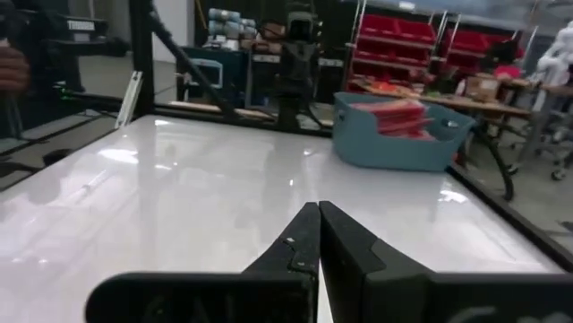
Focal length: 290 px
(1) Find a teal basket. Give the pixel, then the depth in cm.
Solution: 400,132, 59.9 cm
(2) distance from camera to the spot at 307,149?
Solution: 64.7 cm
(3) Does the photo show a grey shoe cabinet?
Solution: No
